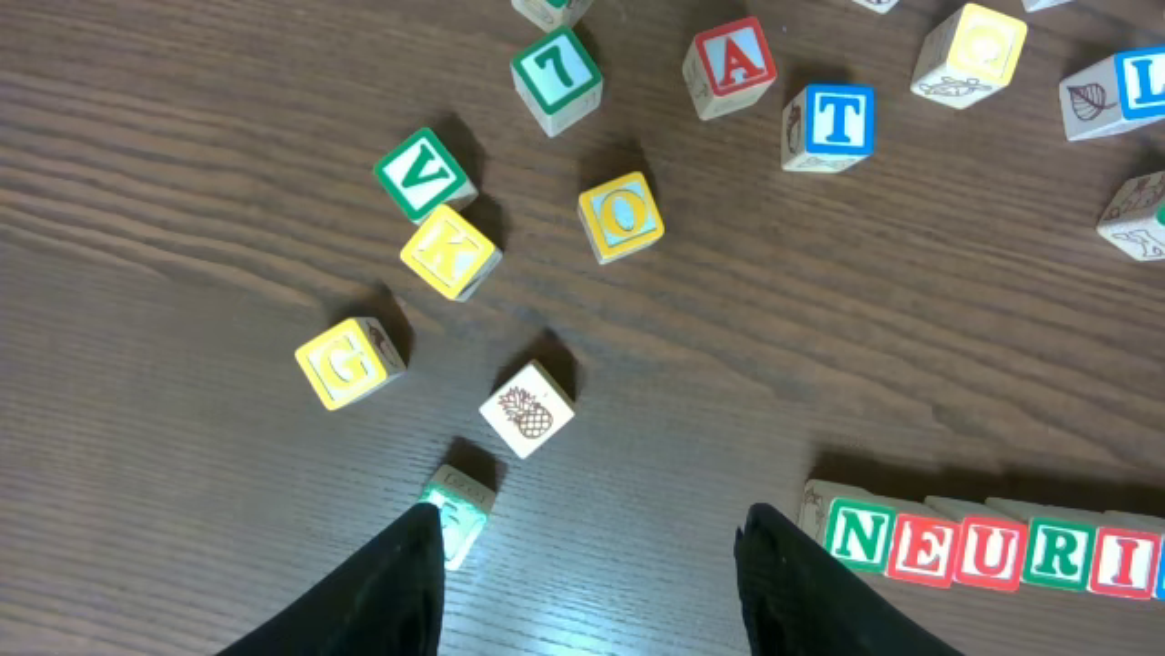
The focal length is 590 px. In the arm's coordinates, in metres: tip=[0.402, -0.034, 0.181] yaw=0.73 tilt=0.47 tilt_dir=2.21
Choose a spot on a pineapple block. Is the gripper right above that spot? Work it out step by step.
Pineapple block: pixel (528, 410)
Spot straight below the gripper: (566, 413)
Gap right in the picture ≈ -0.016 m
Gap up in the picture ≈ 0.001 m
Picture right, in the arm's axes = (cos(yaw), sin(yaw)) = (cos(0.73), sin(0.73)) = (0.745, 0.667)
Picture up, in the arm's axes = (-sin(yaw), cos(yaw)) = (-0.667, 0.745)
Move = gap right * picture right + gap up * picture up = -0.016 * (0.745, 0.667) + 0.001 * (-0.667, 0.745) = (-0.013, -0.010) m
New position = tip + move = (0.402, -0.034) + (-0.013, -0.010) = (0.389, -0.044) m
Distance to move = sqrt((-0.013)^2 + (-0.010)^2) = 0.016 m
Lined up (within 0.02 m)? 0.016 < 0.02, so yes
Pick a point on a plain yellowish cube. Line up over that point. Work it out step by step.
Plain yellowish cube: pixel (450, 254)
Spot straight below the gripper: (566, 413)
Gap right in the picture ≈ -0.049 m
Gap up in the picture ≈ 0.067 m
Picture right, in the arm's axes = (cos(yaw), sin(yaw)) = (cos(0.73), sin(0.73)) = (0.745, 0.667)
Picture up, in the arm's axes = (-sin(yaw), cos(yaw)) = (-0.667, 0.745)
Move = gap right * picture right + gap up * picture up = -0.049 * (0.745, 0.667) + 0.067 * (-0.667, 0.745) = (-0.081, 0.017) m
New position = tip + move = (0.402, -0.034) + (-0.081, 0.017) = (0.321, -0.017) m
Distance to move = sqrt((-0.081)^2 + 0.017^2) = 0.083 m
Lined up already (within 0.02 m)? 0.083 >= 0.02, so no
